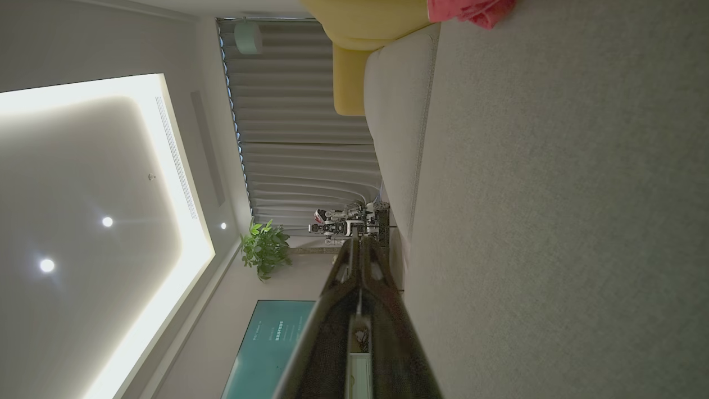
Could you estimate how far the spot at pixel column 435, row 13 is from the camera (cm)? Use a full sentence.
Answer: The camera is separated from the spot at pixel column 435, row 13 by 22.9 cm.
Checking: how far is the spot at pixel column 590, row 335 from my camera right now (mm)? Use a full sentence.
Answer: The spot at pixel column 590, row 335 has a depth from the camera of 147 mm.
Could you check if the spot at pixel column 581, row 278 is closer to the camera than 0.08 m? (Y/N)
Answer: N
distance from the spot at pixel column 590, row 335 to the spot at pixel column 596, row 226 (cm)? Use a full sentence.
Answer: From the spot at pixel column 590, row 335 to the spot at pixel column 596, row 226 it is 6.1 cm.
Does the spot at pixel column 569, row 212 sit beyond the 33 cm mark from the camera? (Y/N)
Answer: N
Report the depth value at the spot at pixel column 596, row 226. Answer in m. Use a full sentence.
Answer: Relative to the camera, the spot at pixel column 596, row 226 sits at a depth of 0.141 m.
